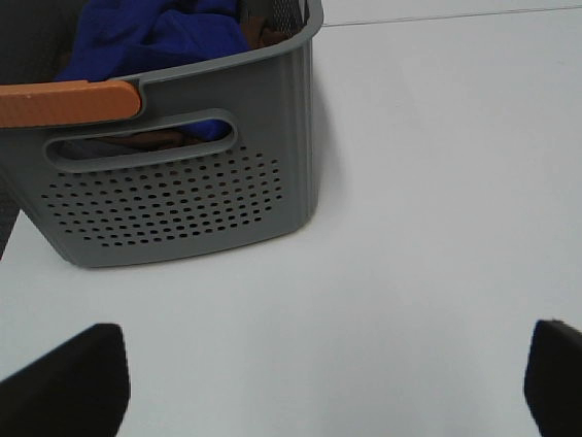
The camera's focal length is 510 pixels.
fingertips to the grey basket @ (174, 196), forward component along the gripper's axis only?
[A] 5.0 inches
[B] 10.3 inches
B

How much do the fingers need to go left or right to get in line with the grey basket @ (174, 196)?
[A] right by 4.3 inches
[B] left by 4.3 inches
B

